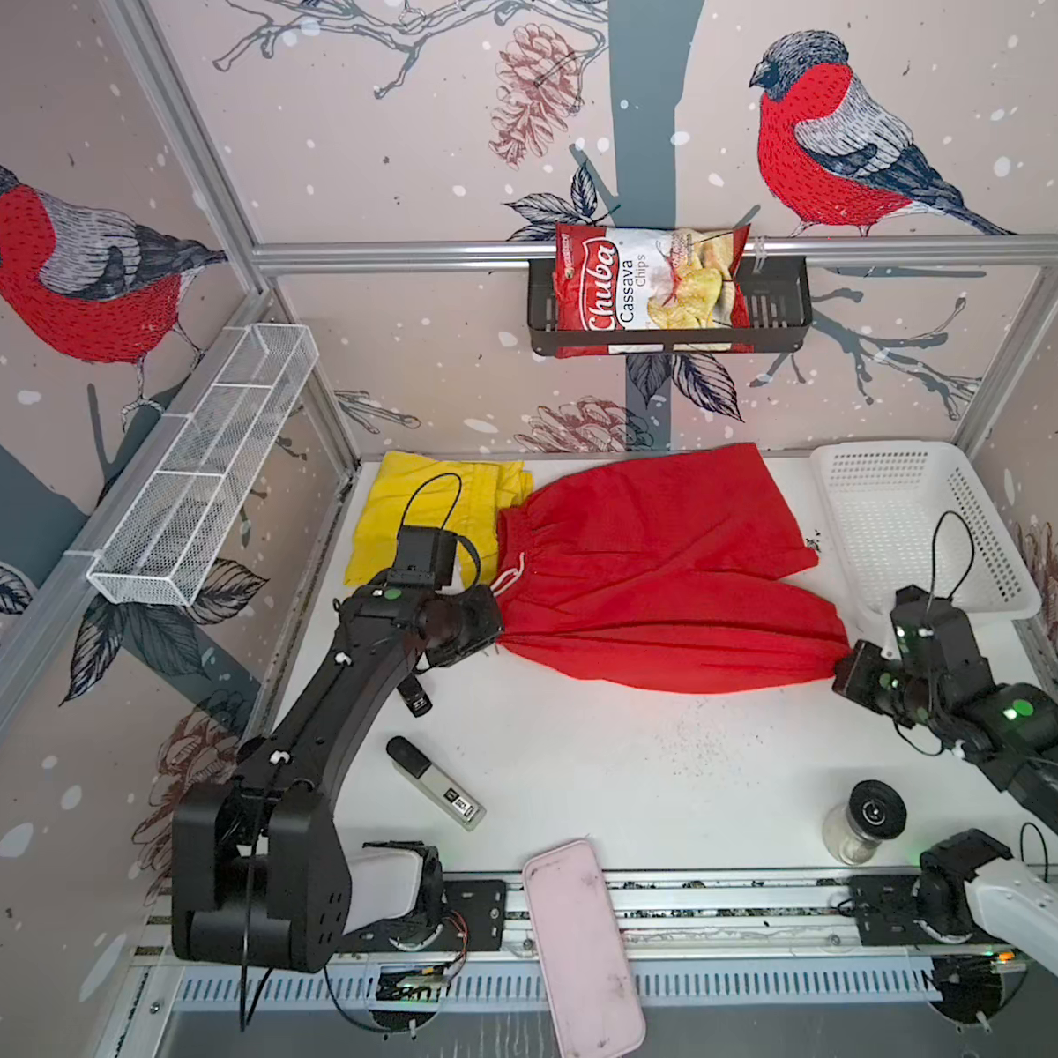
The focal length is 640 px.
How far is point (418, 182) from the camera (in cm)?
91.8
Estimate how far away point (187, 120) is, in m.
0.81
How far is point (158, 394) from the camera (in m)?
0.81
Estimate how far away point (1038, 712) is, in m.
0.54
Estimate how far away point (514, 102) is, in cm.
84.8
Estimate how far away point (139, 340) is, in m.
0.77
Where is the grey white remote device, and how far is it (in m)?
(458, 804), 0.798 m
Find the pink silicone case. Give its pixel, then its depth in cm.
(587, 964), 69.3 cm
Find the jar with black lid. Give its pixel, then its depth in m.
(872, 813), 0.713 m
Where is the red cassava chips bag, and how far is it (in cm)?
(608, 279), 90.9 cm
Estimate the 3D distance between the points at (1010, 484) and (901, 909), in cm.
73.9
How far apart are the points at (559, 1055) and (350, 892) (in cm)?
35.5
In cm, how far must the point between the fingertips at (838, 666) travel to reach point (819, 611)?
13.7
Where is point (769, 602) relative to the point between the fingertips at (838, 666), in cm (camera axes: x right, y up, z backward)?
-6.0, 6.3, -11.5
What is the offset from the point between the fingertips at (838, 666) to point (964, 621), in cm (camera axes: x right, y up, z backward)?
4.5, 9.4, 21.4
